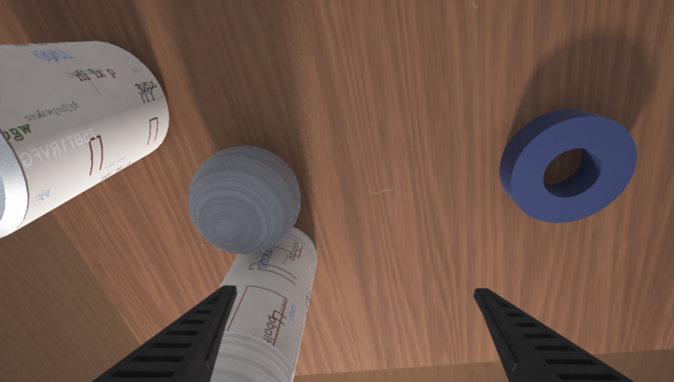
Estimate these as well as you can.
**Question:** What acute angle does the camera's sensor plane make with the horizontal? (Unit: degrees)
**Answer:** 27

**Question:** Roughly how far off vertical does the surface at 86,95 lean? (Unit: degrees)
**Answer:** 0

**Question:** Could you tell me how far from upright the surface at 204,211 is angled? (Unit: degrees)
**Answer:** 65

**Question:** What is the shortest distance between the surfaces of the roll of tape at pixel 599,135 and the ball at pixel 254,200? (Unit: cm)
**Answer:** 13.0

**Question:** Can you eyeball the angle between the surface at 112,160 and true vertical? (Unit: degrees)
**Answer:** 0

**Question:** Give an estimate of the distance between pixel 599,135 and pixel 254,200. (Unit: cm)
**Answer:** 19.6

